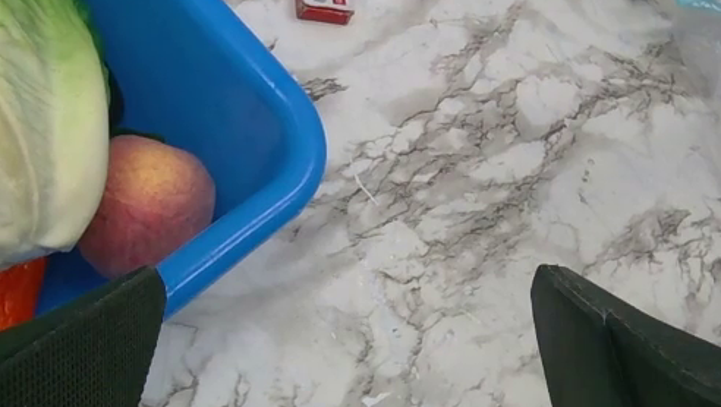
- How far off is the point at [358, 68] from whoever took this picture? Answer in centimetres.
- 45.4 cm
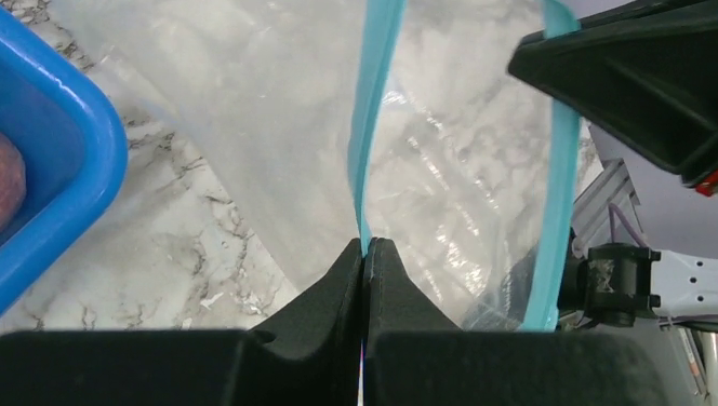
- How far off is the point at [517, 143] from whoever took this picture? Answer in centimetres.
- 60.3 cm
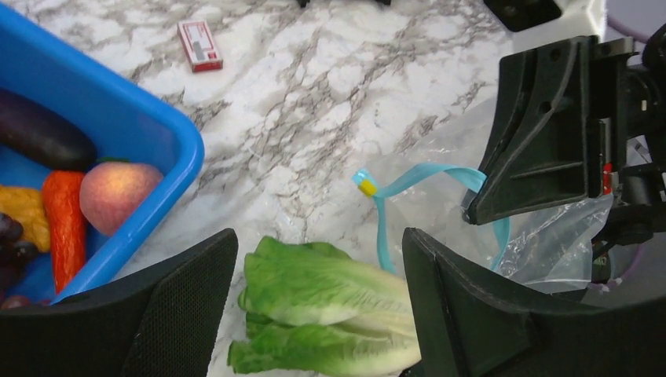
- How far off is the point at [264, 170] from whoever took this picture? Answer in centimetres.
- 41.0 cm
